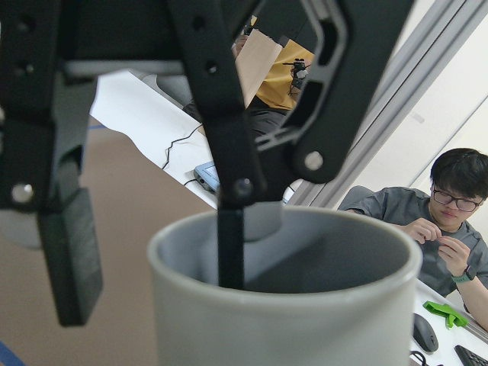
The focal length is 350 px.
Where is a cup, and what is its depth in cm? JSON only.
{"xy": [325, 297], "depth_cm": 8.8}
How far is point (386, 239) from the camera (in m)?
0.134
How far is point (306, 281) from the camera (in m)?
0.160
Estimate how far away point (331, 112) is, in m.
0.100
